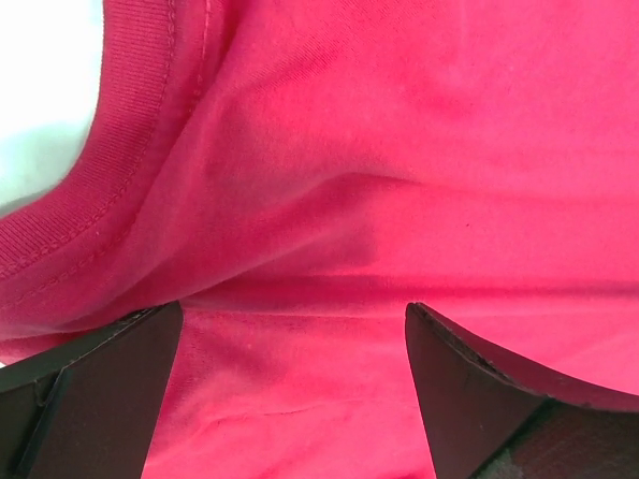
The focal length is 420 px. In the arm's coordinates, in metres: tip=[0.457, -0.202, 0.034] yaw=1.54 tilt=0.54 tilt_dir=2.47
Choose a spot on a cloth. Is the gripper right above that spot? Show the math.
Cloth: at (299, 169)
Spot straight below the gripper: (279, 291)
Gap right in the image ≈ 0.006 m
Gap up in the image ≈ 0.048 m
Image right, in the arm's axes = (cos(yaw), sin(yaw)) = (cos(1.54), sin(1.54)) = (0.031, 1.000)
Image up, in the arm's axes = (-sin(yaw), cos(yaw)) = (-1.000, 0.031)
Move = gap right × image right + gap up × image up = 0.006 × (0.031, 1.000) + 0.048 × (-1.000, 0.031) = (-0.048, 0.007) m
Target = tip + move = (0.457, -0.202) + (-0.048, 0.007) = (0.409, -0.195) m
Length of the move = √((-0.048)² + 0.007²) = 0.049 m
Lined up (within 0.02 m)? 0.049 ≥ 0.02, so no
